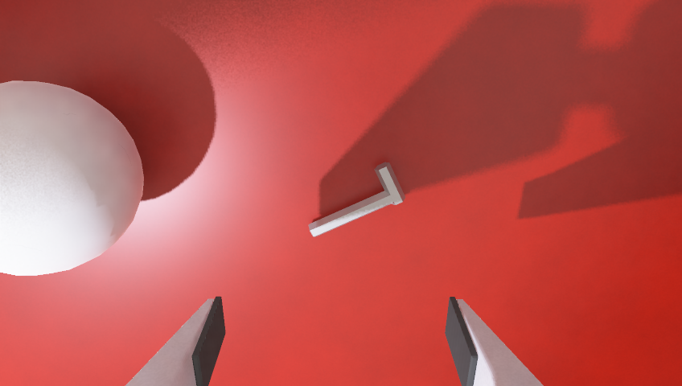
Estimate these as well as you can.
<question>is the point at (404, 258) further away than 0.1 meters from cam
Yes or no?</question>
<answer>Yes.</answer>
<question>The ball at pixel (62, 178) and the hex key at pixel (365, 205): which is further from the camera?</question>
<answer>Of the pair the ball at pixel (62, 178) and the hex key at pixel (365, 205), the one farther out is the hex key.</answer>
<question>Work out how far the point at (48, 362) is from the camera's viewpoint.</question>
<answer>The point at (48, 362) has a depth from the camera of 0.248 meters.</answer>
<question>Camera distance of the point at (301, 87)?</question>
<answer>The range from the camera to the point at (301, 87) is 0.192 meters.</answer>
